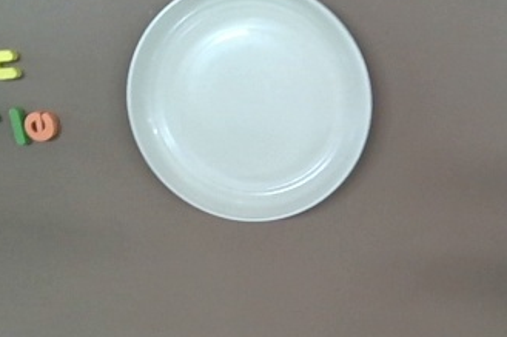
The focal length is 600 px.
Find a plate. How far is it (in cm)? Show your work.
Pixel: (248, 82)
Opposite edges: (127, 99), (370, 99)
Span in pixels = 370 - 127 = 243 px
Actual span ≈ 19.9 cm
Distance from the camera = focal length × actual span / span in pixels = 600 × 19.9 / 243 = 49.1 cm
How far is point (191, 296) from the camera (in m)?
0.560
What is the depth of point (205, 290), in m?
0.558
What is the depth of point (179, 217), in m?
0.539
